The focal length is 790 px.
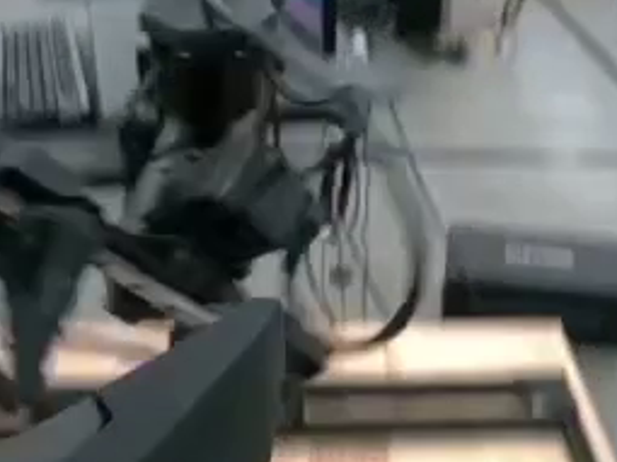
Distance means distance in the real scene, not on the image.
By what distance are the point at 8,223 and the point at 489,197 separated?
8.949 ft

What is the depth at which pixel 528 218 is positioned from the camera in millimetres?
2820

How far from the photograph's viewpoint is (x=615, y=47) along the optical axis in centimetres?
439.5

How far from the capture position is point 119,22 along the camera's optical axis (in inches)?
58.33

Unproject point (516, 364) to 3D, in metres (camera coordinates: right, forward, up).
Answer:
(0.244, 0.899, -0.155)

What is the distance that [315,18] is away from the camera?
101.1cm

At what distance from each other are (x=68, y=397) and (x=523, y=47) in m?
3.97

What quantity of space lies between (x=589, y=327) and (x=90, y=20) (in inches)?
59.90

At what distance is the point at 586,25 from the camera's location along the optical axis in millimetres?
4680

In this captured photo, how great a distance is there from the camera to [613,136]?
3415 millimetres

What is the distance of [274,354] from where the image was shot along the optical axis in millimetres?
103

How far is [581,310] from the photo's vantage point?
2131mm

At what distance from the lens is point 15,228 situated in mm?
355

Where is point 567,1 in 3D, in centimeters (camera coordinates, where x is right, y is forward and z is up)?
(176.6, 511.2, 156.8)

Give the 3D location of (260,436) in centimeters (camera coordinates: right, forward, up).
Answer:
(-0.5, 9.6, -2.5)

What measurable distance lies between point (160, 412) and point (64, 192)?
0.975 ft
